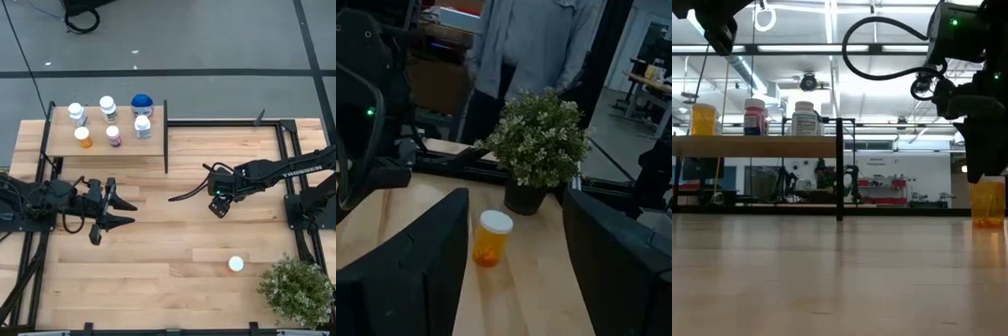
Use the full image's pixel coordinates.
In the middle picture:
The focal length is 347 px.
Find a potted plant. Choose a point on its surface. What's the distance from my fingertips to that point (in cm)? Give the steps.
Where the fingertips would meet: at (521, 207), depth ≈ 11.0 cm
Potted plant: at (535, 144), depth ≈ 52.6 cm
Ahead = object depth - fingertip depth = 52.6 - 11.0 = 41.6 cm
Right of the fingertips ≈ 6.0 cm
Down from the fingertips ≈ -2.3 cm
Straight-line distance = sqrt(ahead^2 + right^2 + down^2) = sqrt(41.6^2 + 6.0^2 + (-2.3)^2) = 42.1 cm
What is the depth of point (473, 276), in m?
0.45
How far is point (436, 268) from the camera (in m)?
0.06
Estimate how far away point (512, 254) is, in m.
0.52
